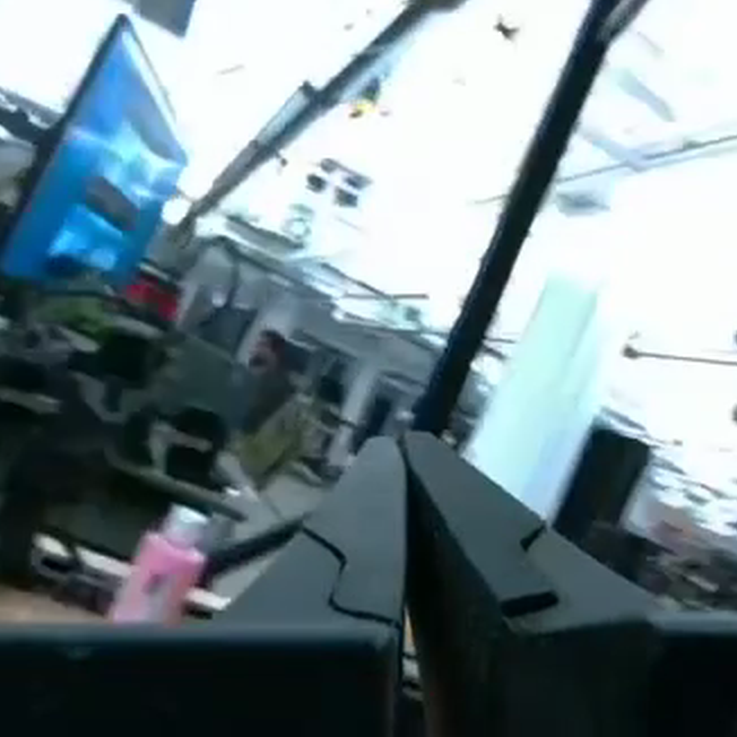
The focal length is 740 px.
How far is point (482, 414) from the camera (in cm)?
390.2
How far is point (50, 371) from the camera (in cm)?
58.5
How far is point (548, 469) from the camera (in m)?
3.745
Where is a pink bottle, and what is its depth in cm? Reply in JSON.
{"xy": [168, 566], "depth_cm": 55.8}
